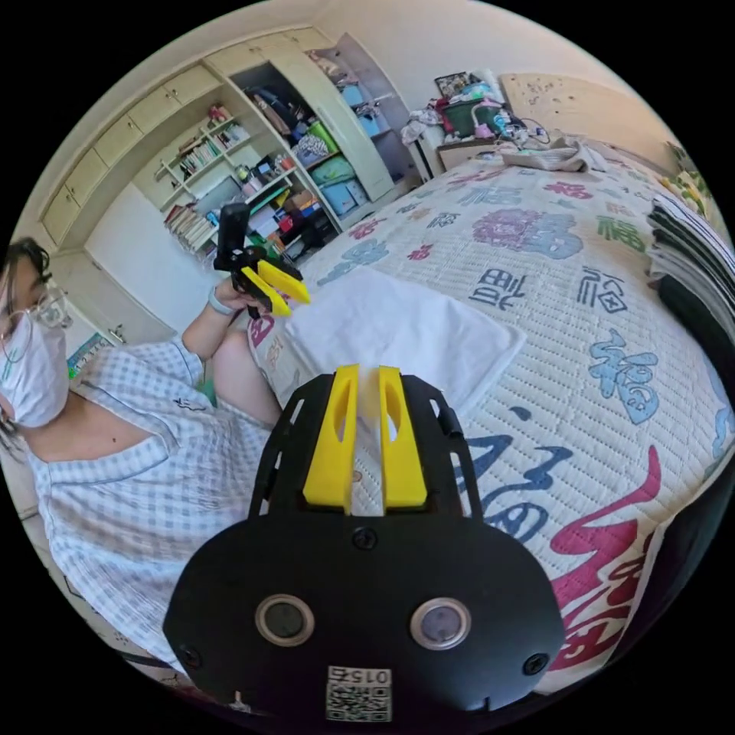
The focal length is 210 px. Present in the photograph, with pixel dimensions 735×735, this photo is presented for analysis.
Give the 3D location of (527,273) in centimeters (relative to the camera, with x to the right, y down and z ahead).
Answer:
(19.4, -11.8, 20.3)

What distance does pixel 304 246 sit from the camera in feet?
7.381

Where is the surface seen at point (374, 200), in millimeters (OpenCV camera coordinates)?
(71, -1832, 1897)

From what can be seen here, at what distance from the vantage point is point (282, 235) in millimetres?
1962

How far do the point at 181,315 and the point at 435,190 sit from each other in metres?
2.645

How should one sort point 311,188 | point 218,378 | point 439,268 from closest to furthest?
point 439,268, point 218,378, point 311,188

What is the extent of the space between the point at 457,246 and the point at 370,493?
35.4cm

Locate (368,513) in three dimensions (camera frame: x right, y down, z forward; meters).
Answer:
(0.001, 0.124, 0.164)

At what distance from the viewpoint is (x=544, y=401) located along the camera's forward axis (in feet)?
0.452

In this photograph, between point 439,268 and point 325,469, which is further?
point 439,268

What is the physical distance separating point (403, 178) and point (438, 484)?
3062 mm

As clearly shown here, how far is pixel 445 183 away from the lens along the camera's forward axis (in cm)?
54.0

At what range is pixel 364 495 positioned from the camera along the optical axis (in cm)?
17.4

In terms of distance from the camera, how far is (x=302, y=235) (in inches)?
80.38

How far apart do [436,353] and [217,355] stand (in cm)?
51.7

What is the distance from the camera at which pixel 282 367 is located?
0.334 m

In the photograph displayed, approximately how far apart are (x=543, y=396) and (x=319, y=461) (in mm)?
176

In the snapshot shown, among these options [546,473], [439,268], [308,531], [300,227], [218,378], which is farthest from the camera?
[300,227]

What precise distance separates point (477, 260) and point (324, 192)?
89.45 inches

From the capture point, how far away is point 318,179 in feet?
5.206

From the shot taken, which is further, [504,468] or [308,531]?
[504,468]

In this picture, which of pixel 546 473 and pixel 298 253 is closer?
pixel 546 473

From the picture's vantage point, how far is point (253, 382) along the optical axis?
0.470 metres
